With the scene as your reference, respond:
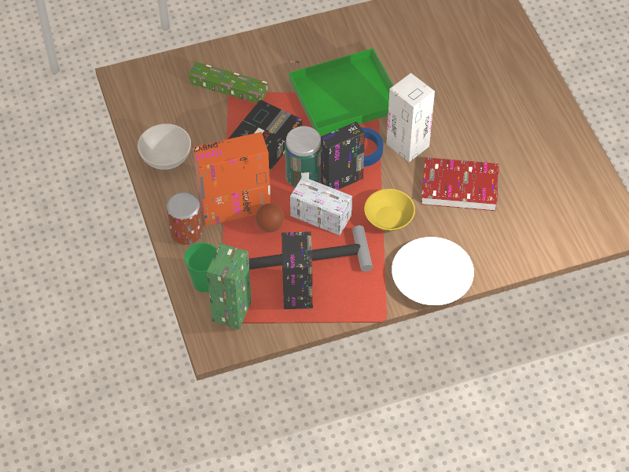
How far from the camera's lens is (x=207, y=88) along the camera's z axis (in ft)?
11.888

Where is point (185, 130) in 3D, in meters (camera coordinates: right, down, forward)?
(-0.307, -0.250, 3.489)

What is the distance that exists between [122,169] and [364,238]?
1.252 metres

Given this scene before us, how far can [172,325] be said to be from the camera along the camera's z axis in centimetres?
405.5

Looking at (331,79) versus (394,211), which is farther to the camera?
(331,79)

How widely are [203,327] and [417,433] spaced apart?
2.858ft

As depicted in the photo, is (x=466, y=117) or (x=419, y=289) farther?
(x=466, y=117)

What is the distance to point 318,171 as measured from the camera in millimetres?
3412

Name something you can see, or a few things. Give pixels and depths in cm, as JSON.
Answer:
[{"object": "tray", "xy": [343, 91], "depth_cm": 361.6}]

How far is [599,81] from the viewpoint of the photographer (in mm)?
4557

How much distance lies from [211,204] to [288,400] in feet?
2.627

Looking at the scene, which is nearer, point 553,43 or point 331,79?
point 331,79

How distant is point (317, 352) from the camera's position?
4.004 m

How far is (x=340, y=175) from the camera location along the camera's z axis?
340.5 cm

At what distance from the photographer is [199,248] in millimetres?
3254

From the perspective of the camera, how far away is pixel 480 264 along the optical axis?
3328 mm

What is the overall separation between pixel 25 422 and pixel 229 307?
0.987 meters

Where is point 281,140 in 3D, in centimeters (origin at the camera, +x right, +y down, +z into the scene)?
(-7.7, -22.6, 347.8)
